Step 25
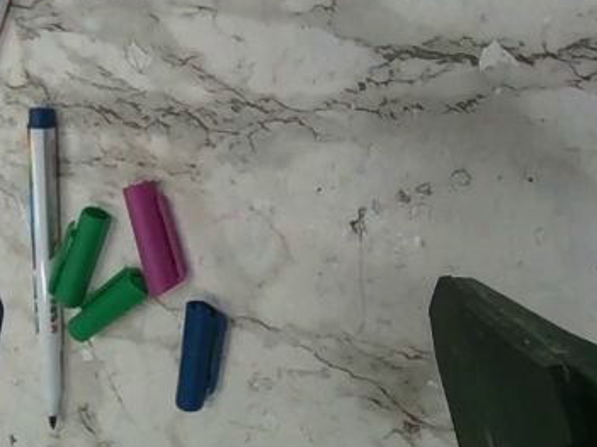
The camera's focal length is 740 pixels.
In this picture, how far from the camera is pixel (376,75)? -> 23.1 cm
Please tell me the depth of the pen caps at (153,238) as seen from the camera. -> 26.4 cm
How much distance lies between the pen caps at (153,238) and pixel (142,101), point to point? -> 5.0 cm
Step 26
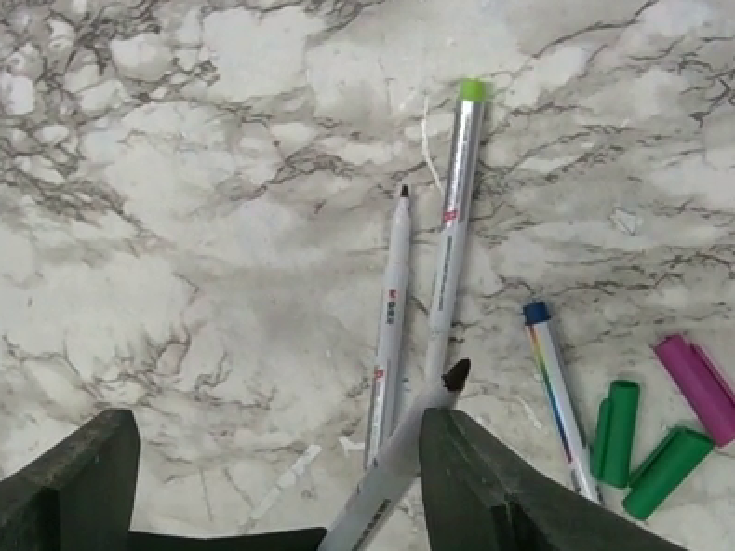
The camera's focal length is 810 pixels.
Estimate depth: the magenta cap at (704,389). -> 29.2 cm
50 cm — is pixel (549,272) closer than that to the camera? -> Yes
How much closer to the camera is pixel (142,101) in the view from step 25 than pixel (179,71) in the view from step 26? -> 12.3 cm
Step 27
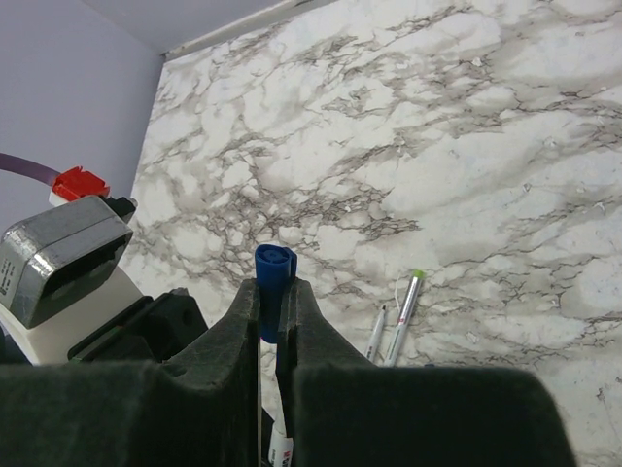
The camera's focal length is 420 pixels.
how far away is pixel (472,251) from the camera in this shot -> 39.9 cm
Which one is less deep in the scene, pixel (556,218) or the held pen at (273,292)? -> The held pen at (273,292)
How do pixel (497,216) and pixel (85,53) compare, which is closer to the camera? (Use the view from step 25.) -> Pixel (497,216)
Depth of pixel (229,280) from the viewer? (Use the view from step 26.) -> 39.3 cm
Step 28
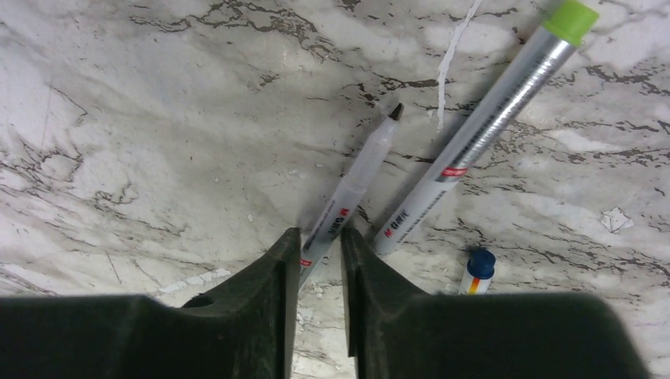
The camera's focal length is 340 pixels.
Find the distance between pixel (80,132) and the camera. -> 14.6 cm
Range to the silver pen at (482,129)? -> 10.1 cm
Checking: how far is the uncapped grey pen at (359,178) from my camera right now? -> 12.2 cm
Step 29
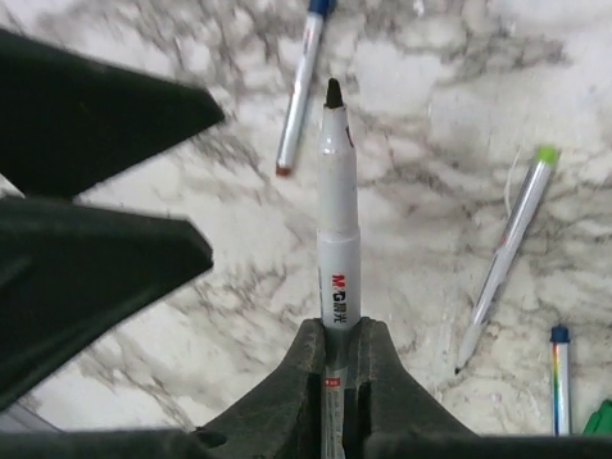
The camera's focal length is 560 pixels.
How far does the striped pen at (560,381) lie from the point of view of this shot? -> 26.6 cm
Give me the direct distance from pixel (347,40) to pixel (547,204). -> 15.5 cm
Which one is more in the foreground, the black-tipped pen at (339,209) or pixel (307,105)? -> The black-tipped pen at (339,209)
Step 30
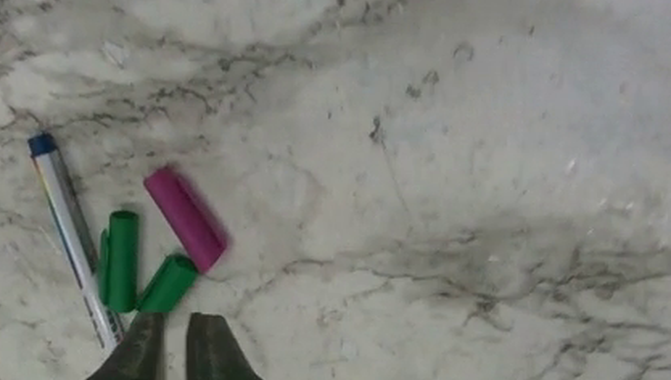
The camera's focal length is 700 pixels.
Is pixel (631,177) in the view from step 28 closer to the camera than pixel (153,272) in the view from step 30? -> Yes
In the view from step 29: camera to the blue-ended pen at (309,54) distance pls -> 35.1 cm
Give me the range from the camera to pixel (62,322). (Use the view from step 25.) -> 29.9 cm
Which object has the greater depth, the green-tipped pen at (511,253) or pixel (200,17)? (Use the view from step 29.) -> Pixel (200,17)
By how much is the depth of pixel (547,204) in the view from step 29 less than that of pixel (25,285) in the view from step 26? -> 18.7 cm
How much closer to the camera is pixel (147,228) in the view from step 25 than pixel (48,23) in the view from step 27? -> 41.5 cm
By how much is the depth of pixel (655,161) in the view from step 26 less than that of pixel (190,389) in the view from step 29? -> 14.7 cm
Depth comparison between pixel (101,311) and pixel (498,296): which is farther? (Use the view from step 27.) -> Pixel (498,296)
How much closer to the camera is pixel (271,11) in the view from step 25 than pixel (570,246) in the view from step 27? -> 11.8 cm
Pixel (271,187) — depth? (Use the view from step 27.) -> 56.5 cm
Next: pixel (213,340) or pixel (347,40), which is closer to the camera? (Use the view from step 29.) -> Pixel (347,40)
